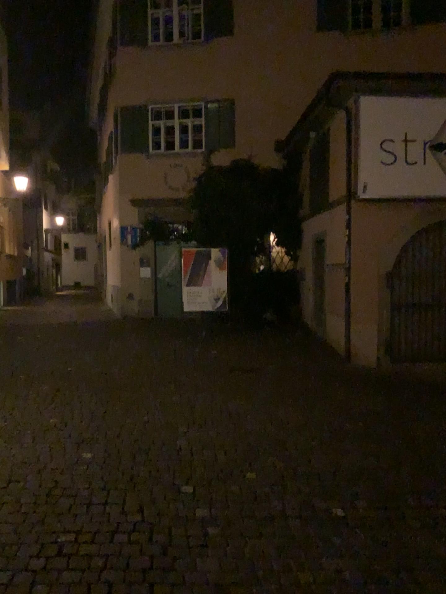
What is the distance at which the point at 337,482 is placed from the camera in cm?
373

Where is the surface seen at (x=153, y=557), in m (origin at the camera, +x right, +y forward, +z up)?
(-0.37, 2.65, -1.43)

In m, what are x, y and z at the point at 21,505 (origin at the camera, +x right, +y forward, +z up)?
(-1.26, 3.09, -1.35)

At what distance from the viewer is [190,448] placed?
13.9 feet

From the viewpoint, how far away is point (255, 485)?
3.61 m

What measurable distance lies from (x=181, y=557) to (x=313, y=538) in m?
0.82

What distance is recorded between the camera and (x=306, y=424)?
4961mm

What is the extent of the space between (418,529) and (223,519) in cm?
125

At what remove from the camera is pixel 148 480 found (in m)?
3.57

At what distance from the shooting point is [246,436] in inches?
180

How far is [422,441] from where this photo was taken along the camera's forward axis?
4625 mm

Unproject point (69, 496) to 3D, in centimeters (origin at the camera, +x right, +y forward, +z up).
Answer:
(-100, 323, -135)

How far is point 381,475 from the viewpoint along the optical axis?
389 centimetres

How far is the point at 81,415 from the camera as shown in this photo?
484 centimetres
